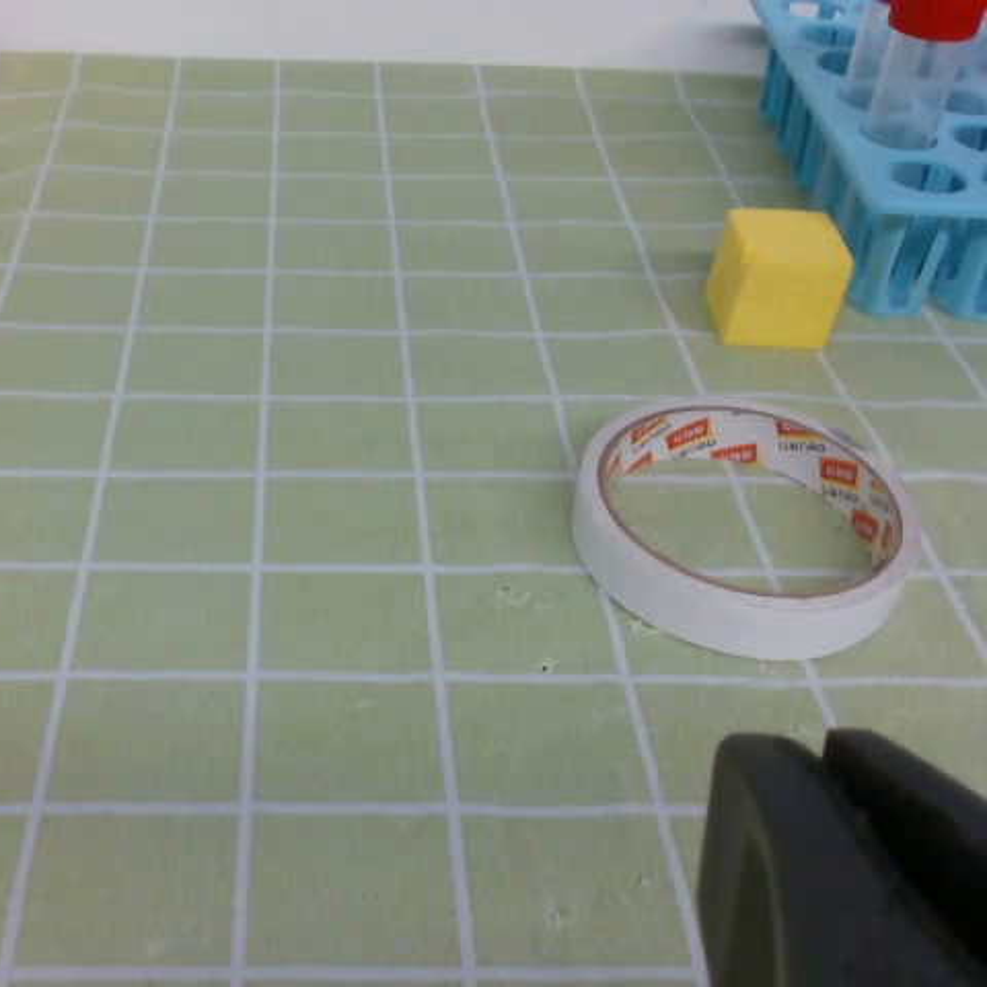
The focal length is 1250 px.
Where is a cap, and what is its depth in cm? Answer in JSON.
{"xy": [948, 29], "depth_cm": 43.7}
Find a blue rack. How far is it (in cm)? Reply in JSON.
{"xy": [907, 210], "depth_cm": 43.8}
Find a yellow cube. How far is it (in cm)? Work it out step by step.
Location: (784, 266)
Endpoints: (710, 278), (848, 278)
Span in the image = 848 - 710 = 138 px
Physical span: about 4.8 cm
Depth = focal length * physical span / span in the image = 1250 * 4.8 / 138 = 43.5 cm
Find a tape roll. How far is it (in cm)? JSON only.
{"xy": [706, 611], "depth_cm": 33.7}
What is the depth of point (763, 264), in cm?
43.9
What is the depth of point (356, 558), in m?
0.37
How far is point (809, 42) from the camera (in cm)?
55.5
